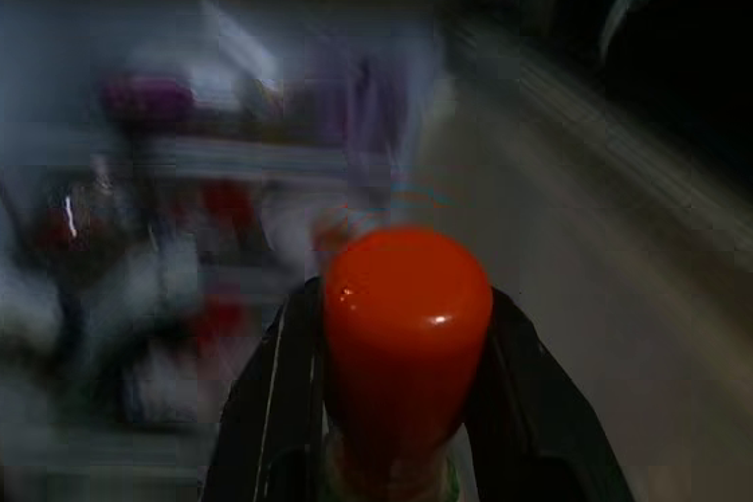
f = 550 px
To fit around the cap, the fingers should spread 2.1 centimetres.
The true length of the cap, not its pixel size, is 3.6 centimetres.
